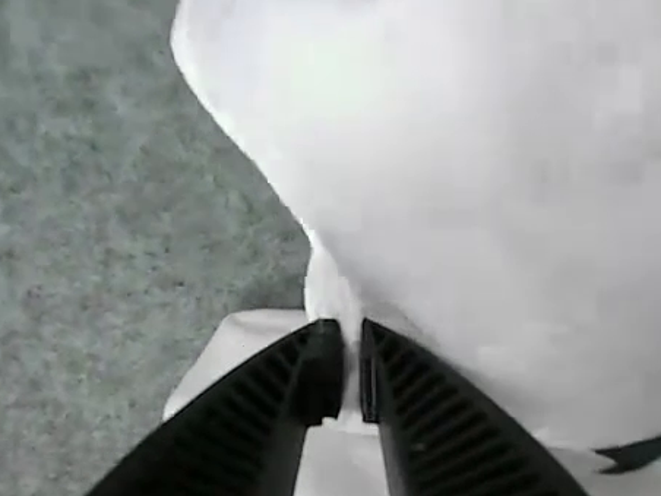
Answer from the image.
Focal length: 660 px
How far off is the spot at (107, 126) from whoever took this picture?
15.1 cm
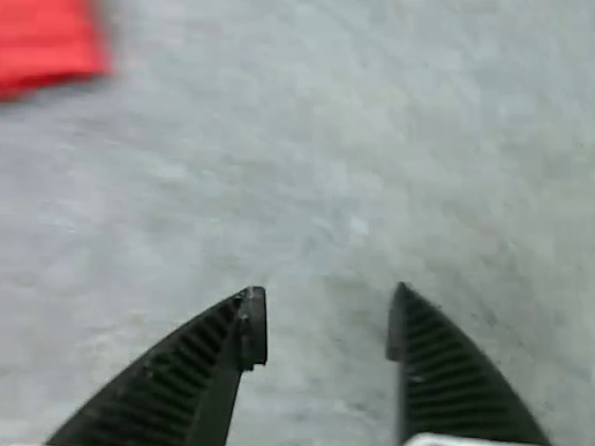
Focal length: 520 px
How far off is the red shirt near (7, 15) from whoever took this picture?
17.5 cm
